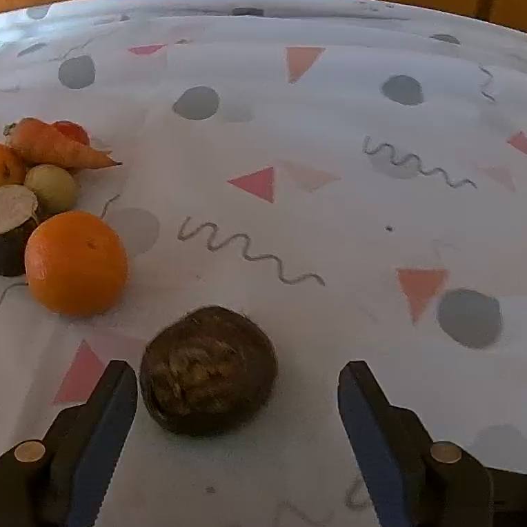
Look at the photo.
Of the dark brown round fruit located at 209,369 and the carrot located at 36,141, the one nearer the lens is the dark brown round fruit.
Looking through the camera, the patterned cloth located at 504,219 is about 7 inches away.
